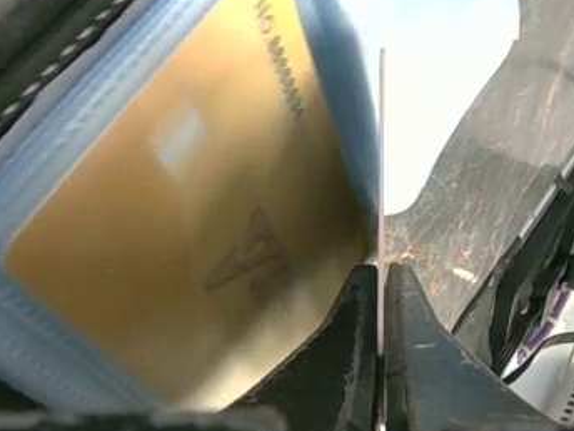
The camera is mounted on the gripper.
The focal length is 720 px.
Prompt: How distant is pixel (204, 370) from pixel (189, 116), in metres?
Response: 0.050 metres

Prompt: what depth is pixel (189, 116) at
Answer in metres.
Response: 0.099 metres

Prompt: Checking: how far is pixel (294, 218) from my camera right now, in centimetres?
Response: 13.7 centimetres

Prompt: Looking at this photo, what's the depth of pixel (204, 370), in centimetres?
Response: 12.9 centimetres

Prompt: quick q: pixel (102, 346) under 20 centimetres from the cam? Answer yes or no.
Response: Yes

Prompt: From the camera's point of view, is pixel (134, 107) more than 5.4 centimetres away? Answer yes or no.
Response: Yes

